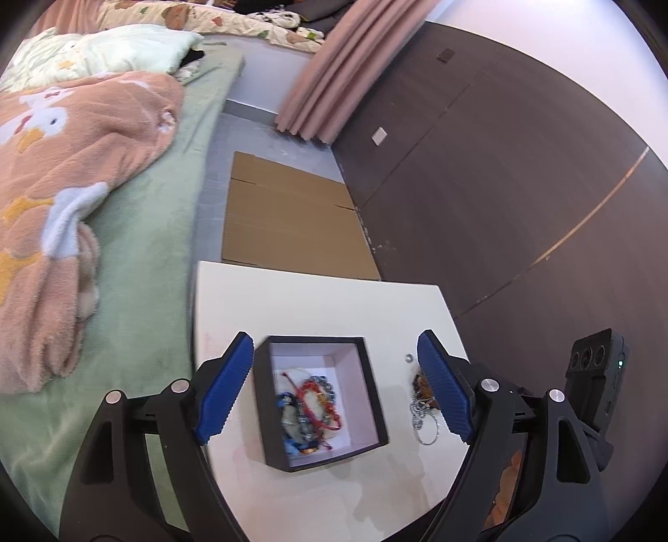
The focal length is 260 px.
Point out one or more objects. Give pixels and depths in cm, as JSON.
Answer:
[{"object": "black box", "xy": [320, 402], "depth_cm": 23.4}]

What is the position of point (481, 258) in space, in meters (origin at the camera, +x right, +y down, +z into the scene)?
(0.497, -0.030, 0.763)

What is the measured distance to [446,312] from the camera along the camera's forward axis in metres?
0.472

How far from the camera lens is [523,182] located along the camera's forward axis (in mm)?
640

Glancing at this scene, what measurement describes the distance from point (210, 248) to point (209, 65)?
67.8cm

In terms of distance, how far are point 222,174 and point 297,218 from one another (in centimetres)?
40.3

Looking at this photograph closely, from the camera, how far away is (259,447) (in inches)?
7.43

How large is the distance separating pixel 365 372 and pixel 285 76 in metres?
1.668

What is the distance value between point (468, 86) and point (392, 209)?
71.8 centimetres

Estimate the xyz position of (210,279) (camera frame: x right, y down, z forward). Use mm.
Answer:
(-137, 14, 263)

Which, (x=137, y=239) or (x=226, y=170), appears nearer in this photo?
(x=137, y=239)

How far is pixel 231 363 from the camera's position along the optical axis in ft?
0.285

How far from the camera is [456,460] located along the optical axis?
27.6cm

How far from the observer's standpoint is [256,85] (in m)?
1.248

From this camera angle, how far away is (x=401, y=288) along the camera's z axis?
44.0 cm

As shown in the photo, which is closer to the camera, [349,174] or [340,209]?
[340,209]

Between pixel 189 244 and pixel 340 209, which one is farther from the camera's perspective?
pixel 340 209

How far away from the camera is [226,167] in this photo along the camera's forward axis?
3.494ft
